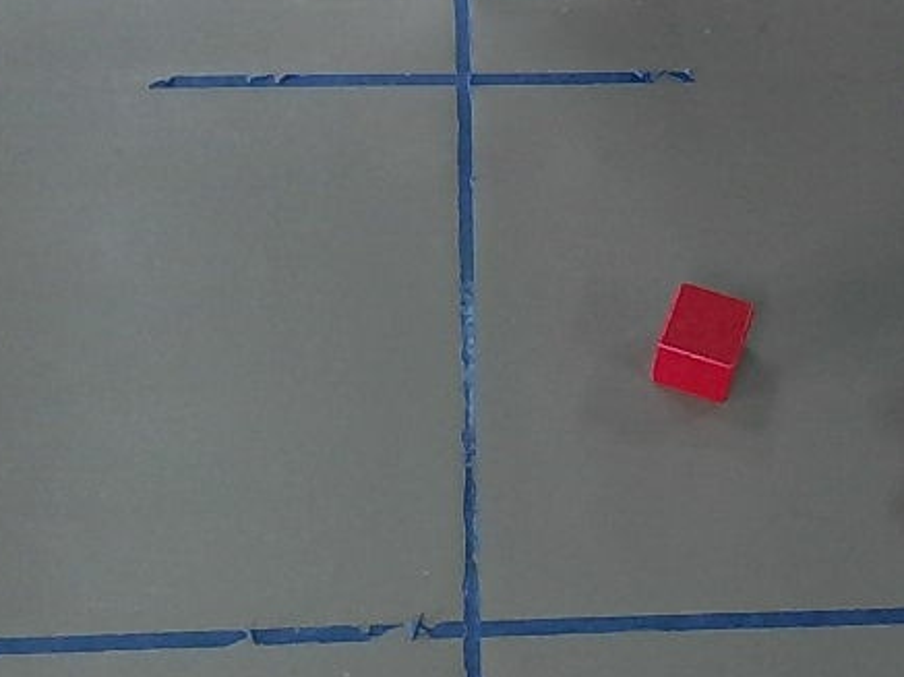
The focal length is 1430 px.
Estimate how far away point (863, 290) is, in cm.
94.1
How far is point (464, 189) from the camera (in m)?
0.96
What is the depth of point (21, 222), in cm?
93.3
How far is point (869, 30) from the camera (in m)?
1.03
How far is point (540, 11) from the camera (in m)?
1.02
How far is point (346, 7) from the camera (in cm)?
101.9
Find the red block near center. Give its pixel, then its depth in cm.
(702, 344), 86.2 cm
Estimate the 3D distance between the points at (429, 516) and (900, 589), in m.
0.29
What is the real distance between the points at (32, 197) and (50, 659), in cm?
31.9
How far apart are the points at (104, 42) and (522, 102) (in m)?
0.30
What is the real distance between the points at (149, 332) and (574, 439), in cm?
27.8
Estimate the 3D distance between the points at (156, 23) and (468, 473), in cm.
41.1
